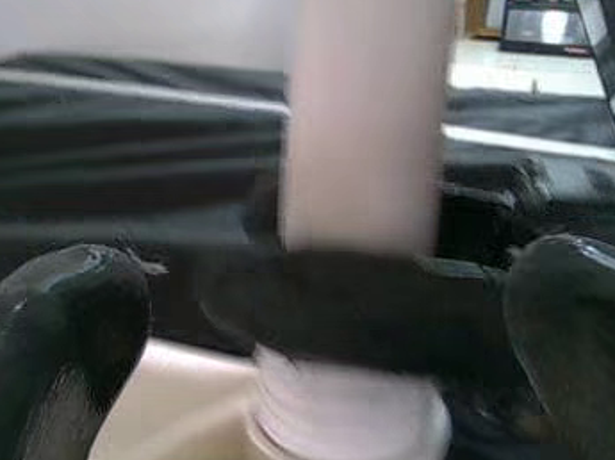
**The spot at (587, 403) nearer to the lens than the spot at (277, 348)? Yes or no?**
yes

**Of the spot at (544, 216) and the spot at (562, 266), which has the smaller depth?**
the spot at (562, 266)

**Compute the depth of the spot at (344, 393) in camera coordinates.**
approximately 195 millimeters

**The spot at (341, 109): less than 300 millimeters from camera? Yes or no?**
yes

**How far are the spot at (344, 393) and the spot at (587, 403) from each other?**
approximately 118 millimeters

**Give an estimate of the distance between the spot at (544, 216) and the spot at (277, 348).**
approximately 73 millimeters

